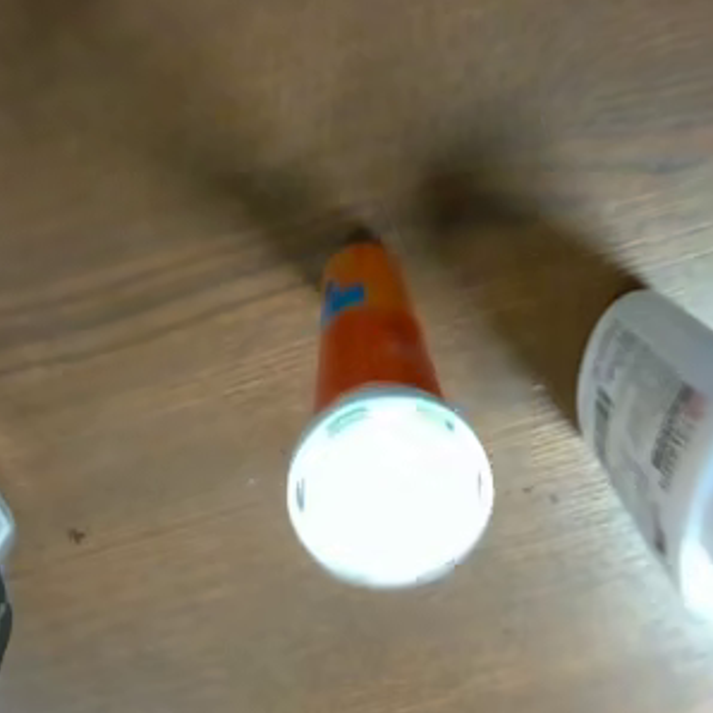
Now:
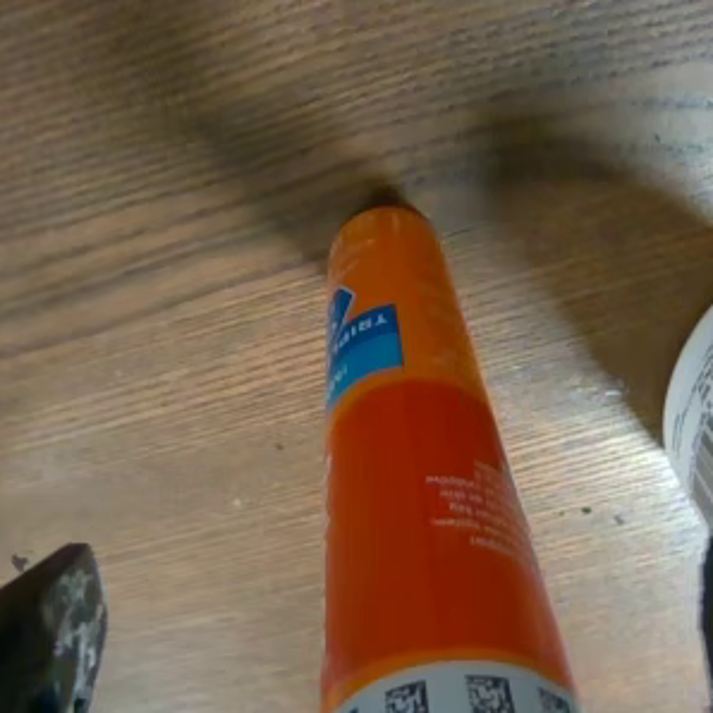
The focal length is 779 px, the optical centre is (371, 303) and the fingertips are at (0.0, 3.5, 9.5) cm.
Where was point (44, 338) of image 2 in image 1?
[113, 343]
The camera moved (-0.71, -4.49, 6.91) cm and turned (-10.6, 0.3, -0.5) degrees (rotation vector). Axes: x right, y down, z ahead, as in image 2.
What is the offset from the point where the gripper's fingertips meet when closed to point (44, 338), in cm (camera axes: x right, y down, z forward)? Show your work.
In image 1: (113, 343)
Lens distortion: small
Without the rotation = (113, 343) rotated by (10.6, -0.3, 0.5) degrees = (107, 196)
Parallax in y = 196 - 338 = -142 px
Pixels from centre = 196 - 303 = -107 px
Depth = (focal length · move down - pixels from centre · move ahead) / parallax = (779 · (-4.49) - (-107) · 6.91) / (-142) = (-3497.71 - (-739.37)) / (-142) = -2758.34 / (-142) = 19.4 cm
Right of the camera = (x - centre x) · depth / focal length = (44 - 371) · 19.4 / 779 = -8.1 cm
Down from the camera = (y - centre y) · depth / focal length = (338 - 303) · 19.4 / 779 = 0.9 cm
From the fingertips = (right, down, depth) - fingertips = (-8.1, 0.9, 19.4) - (0.0, 3.5, 9.5) = (-8.1, -2.6, 9.9) cm
Between the fingers? no
